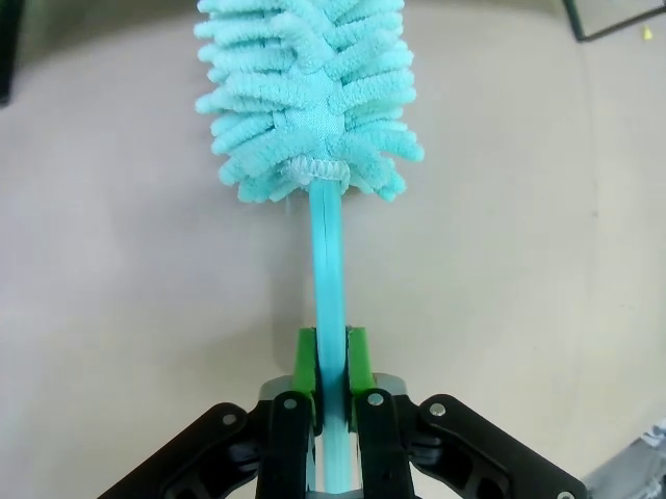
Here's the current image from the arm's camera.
how far between the duster @ (310, 94) and the surface at (529, 414)
Options: 258 millimetres | 685 millimetres | 1117 millimetres | 420 millimetres
Answer:
258 millimetres
Which is the closer of the two, the duster @ (310, 94) or the surface at (41, 148)?
Options: the duster @ (310, 94) | the surface at (41, 148)
Answer:
the duster @ (310, 94)
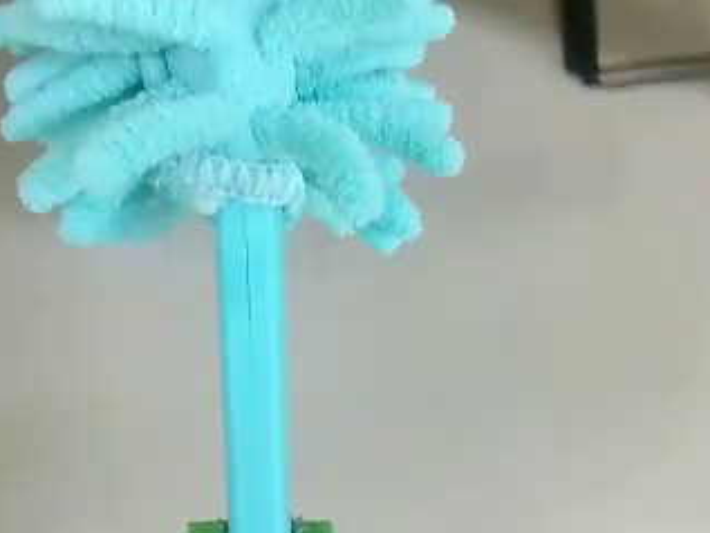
how far between the surface at (133, 207) and the handle @ (256, 401)
Options: 124 millimetres | 64 millimetres | 242 millimetres | 33 millimetres
Answer:
33 millimetres
Which is the closer of the two, the surface at (97, 426) or the surface at (623, 155)?
Options: the surface at (97, 426) | the surface at (623, 155)
Answer:
the surface at (97, 426)
